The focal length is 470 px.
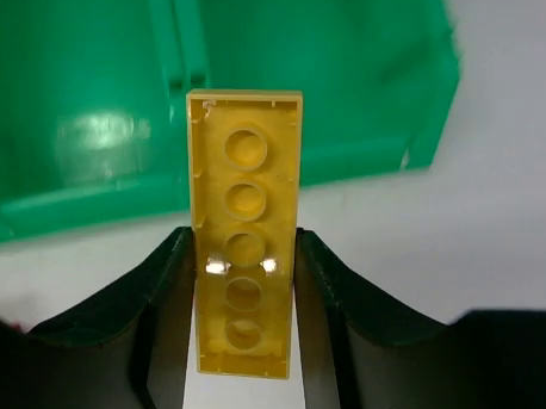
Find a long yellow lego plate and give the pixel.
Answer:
(244, 169)

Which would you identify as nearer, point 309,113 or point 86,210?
point 86,210

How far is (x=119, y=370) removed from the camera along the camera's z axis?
0.063 metres

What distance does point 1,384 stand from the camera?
4.0 cm

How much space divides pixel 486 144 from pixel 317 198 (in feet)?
0.368

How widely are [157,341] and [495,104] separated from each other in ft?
0.921

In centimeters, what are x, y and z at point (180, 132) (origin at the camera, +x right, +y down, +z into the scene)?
(-4.3, -3.3, 21.4)

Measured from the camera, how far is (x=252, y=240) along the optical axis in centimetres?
13.9

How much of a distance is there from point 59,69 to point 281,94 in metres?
0.208

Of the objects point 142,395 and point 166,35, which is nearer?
point 142,395

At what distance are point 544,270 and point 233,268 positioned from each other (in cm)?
24.1

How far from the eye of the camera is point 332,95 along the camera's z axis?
0.287 meters

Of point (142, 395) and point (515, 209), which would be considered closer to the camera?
point (142, 395)

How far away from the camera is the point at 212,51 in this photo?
11.06 inches

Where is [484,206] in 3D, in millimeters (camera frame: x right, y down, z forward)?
(131, 1, 299)

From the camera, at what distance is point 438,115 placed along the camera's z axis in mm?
229

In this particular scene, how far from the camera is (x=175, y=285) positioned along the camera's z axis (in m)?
0.107

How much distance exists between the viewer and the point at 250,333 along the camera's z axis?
15.2cm
